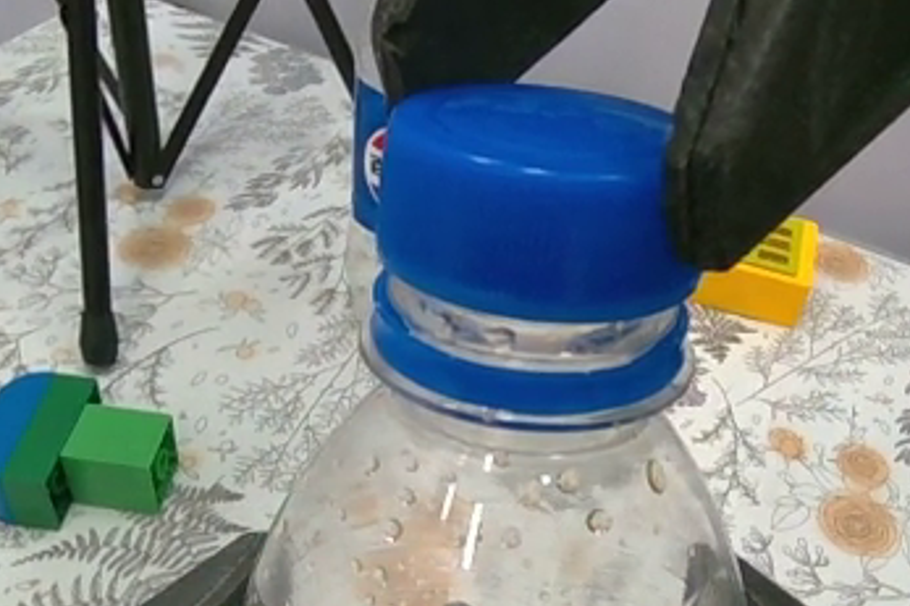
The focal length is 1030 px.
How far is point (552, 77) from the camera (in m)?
0.731
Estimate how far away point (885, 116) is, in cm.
9.1
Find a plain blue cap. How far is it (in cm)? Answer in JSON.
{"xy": [523, 200], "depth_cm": 7.9}
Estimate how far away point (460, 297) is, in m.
0.085
